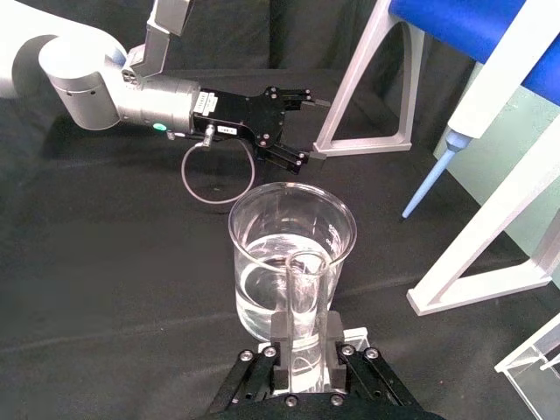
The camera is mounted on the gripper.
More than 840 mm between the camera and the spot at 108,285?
no
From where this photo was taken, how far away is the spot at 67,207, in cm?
Its depth is about 41.7 cm.
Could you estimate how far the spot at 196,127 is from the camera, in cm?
38.2 cm from the camera.
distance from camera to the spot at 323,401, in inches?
The spot at 323,401 sits about 4.0 in away.
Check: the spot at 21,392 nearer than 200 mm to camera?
no
